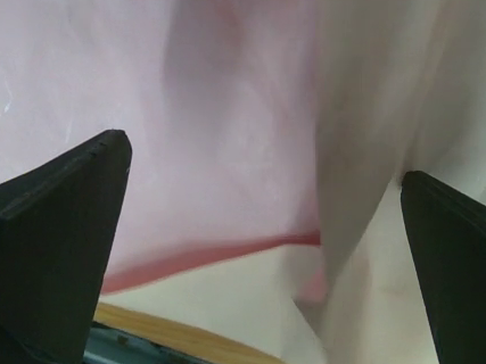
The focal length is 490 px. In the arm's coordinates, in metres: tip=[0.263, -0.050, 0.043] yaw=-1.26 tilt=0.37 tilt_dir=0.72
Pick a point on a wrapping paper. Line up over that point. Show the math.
Wrapping paper: at (451, 18)
Spot straight below the gripper: (274, 118)
Gap right in the picture ≈ 0.051 m
Gap up in the picture ≈ 0.045 m
Picture right, in the arm's axes = (cos(yaw), sin(yaw)) = (cos(-1.26), sin(-1.26)) = (0.306, -0.952)
Picture up, in the arm's axes = (-sin(yaw), cos(yaw)) = (0.952, 0.306)
Move = gap right * picture right + gap up * picture up = 0.051 * (0.306, -0.952) + 0.045 * (0.952, 0.306) = (0.058, -0.035) m
New position = tip + move = (0.263, -0.050) + (0.058, -0.035) = (0.321, -0.085) m
Distance to move = sqrt(0.058^2 + (-0.035)^2) = 0.068 m
Already lined up (within 0.02 m)? 0.068 >= 0.02, so no
